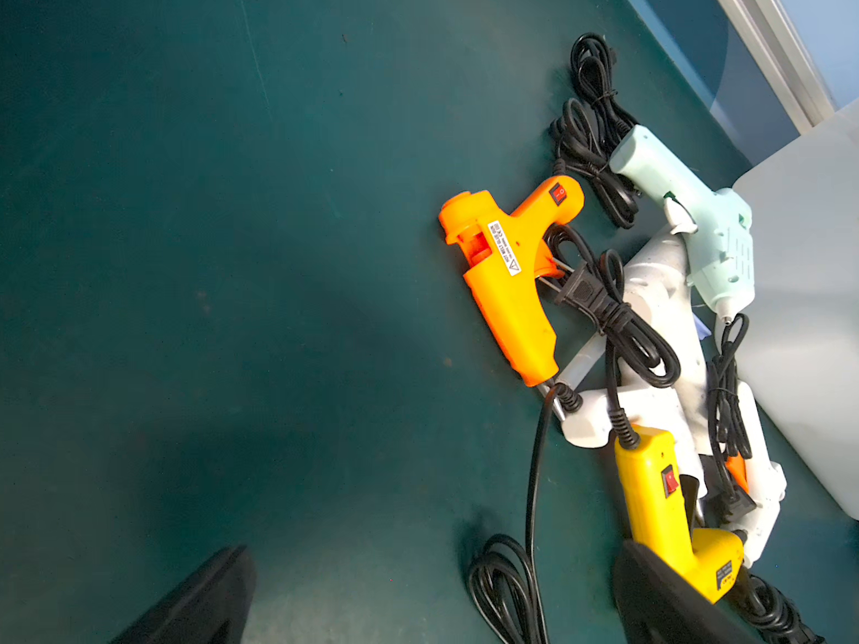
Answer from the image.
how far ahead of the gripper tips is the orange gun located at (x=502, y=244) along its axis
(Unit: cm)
11.8 centimetres
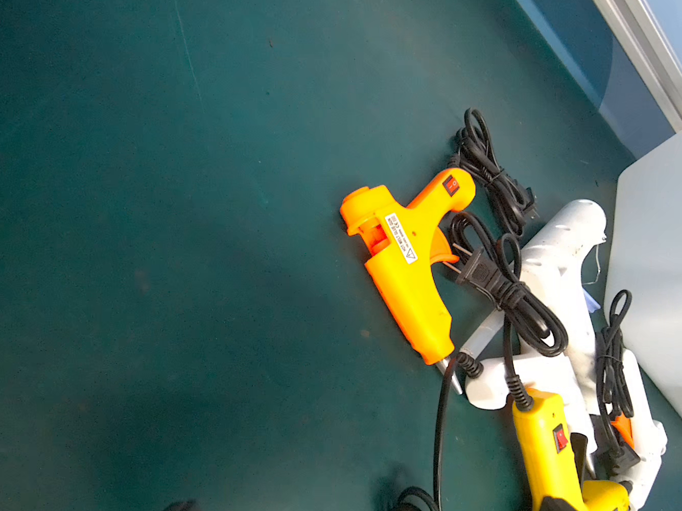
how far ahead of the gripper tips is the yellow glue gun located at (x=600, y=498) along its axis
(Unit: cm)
8.7 centimetres
